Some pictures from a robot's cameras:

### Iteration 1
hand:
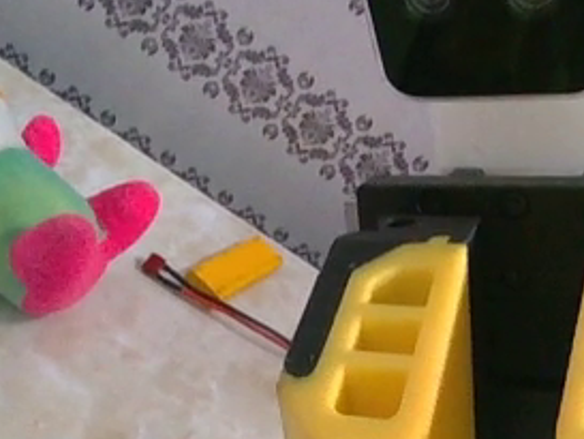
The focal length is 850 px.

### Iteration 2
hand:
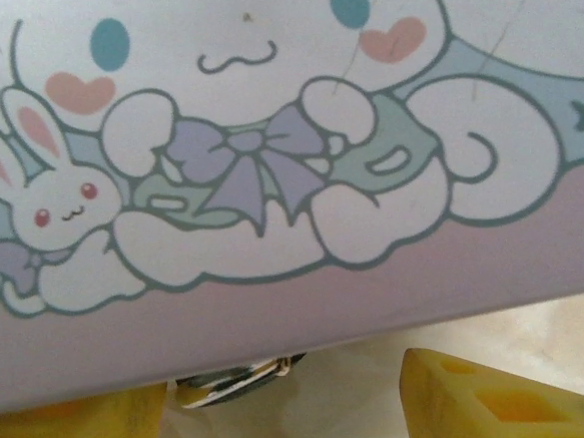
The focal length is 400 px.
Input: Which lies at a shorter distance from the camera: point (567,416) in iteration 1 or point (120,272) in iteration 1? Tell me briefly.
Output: The closer one is point (567,416) in iteration 1.
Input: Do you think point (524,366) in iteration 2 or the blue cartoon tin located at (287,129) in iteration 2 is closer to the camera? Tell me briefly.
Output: Looks like the blue cartoon tin located at (287,129) in iteration 2.
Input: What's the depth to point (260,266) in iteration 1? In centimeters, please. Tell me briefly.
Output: Approximately 63.8 cm.
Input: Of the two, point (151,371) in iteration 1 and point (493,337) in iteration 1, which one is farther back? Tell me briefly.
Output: Point (151,371) in iteration 1 is the farther one.
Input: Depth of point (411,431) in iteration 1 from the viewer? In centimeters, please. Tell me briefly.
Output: Approximately 11.8 cm.
